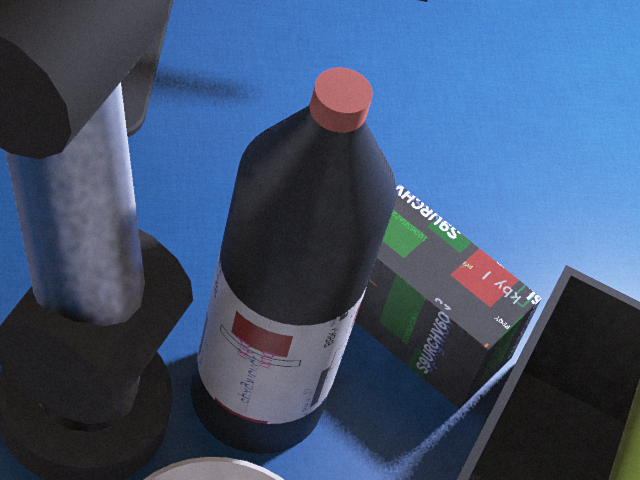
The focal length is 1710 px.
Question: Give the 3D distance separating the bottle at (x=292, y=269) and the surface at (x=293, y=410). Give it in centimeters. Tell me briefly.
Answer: Around 15.6 cm.

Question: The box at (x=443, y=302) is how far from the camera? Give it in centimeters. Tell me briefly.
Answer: 109.6 cm from the camera.

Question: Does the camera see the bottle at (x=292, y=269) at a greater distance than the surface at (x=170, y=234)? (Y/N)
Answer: N

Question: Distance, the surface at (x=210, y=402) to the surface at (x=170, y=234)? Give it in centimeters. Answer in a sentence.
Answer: It comes to 15.5 cm.

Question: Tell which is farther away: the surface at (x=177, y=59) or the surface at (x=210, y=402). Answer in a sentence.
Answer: I think the surface at (x=177, y=59).

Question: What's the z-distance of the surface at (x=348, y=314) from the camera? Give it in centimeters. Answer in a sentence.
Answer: The depth is 99.0 cm.

